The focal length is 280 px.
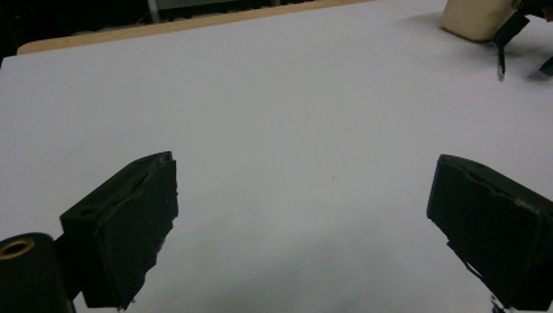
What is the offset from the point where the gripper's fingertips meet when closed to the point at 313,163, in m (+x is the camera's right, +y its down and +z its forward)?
(0.019, -0.002, 0.109)

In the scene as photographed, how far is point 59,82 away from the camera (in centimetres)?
29.0

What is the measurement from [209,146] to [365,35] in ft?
1.02

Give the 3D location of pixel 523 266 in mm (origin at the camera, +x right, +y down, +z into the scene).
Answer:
(55, 24, 62)

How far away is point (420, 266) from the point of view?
0.542 feet

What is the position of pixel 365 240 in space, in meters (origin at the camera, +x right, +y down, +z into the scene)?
(0.056, 0.052, 0.176)

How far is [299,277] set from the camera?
0.16 m

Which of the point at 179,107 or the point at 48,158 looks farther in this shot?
the point at 179,107

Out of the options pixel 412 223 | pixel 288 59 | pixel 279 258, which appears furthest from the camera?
pixel 288 59

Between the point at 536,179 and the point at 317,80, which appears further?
the point at 317,80

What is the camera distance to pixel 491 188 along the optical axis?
0.07m

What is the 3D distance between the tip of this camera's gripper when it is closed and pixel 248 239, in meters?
0.08

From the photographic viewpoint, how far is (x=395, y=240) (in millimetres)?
177

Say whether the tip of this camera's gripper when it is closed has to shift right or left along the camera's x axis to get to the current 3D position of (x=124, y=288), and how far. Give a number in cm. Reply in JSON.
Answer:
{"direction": "left", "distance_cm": 4.4}

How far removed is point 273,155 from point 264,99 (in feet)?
0.26

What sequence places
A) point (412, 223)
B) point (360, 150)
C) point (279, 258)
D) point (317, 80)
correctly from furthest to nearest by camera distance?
1. point (317, 80)
2. point (360, 150)
3. point (412, 223)
4. point (279, 258)

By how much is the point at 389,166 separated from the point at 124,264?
0.20 m

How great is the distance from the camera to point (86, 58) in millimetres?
330

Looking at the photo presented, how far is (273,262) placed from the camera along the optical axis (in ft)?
0.54

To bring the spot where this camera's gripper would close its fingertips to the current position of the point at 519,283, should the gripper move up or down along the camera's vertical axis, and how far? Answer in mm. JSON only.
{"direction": "down", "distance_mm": 21}

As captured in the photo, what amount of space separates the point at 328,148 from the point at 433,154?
3.49 inches

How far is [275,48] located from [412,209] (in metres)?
0.27

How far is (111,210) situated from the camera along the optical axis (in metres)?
0.06

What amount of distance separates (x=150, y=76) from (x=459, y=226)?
1.029ft

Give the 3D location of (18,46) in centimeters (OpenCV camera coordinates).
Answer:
(-106.7, -45.7, 116.5)

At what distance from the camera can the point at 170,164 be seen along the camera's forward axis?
0.09m

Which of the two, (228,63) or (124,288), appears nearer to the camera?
(124,288)
